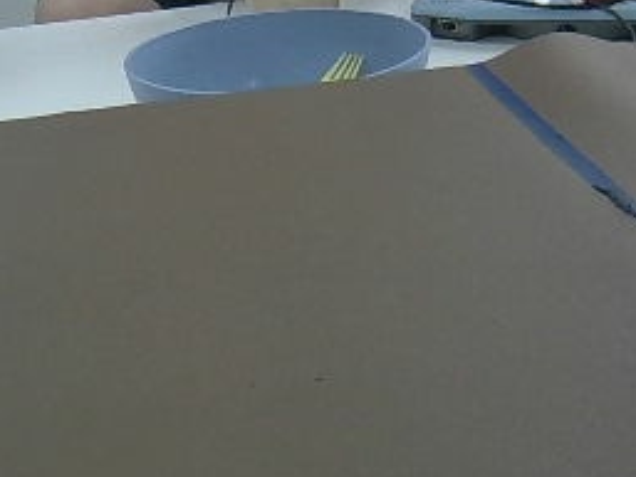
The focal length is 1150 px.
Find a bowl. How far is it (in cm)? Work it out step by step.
Pixel: (273, 48)
Opposite edges: (124, 66), (426, 31)
Span in pixels = sqrt((426 - 124)^2 + (66 - 31)^2) = 304 px
Real span: about 19.9 cm
Distance = focal length * real span / span in pixels = 1150 * 19.9 / 304 = 75.3 cm
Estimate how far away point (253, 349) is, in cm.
39.4
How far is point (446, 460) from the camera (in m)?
0.328
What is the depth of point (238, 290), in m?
0.434
